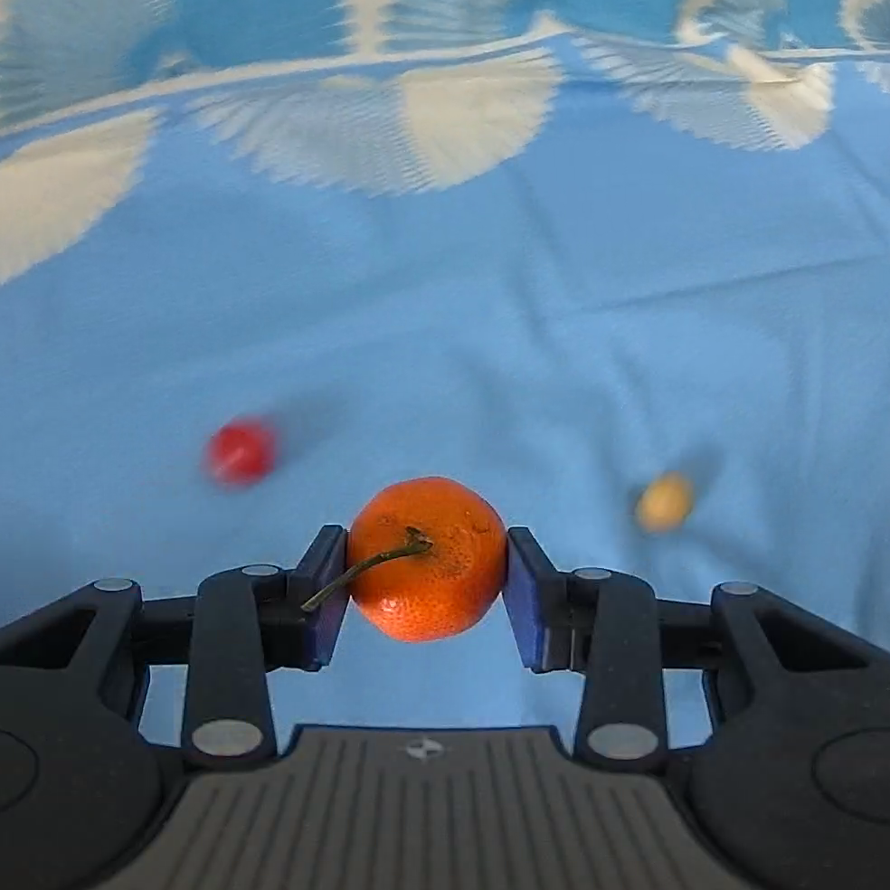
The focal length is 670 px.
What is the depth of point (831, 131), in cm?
48.2
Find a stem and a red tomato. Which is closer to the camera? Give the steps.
Stem: pixel (421, 541), depth: about 12.6 cm
Red tomato: pixel (240, 451), depth: about 29.6 cm
Compare the depths: 12.6 < 29.6
Closer to the camera: stem
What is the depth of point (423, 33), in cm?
46.5
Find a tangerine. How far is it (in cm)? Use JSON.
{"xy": [436, 594], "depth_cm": 12.4}
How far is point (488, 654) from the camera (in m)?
0.272
